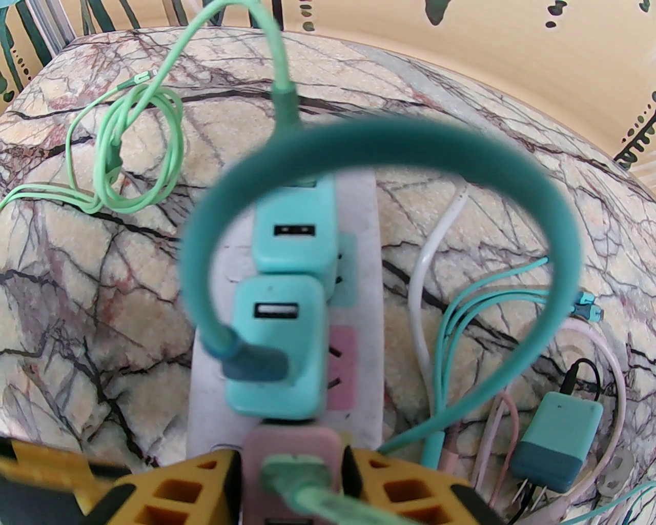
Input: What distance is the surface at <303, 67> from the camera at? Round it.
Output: 24 cm
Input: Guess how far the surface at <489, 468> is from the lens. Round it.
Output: 13 cm
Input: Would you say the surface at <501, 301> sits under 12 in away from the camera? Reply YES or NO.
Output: YES
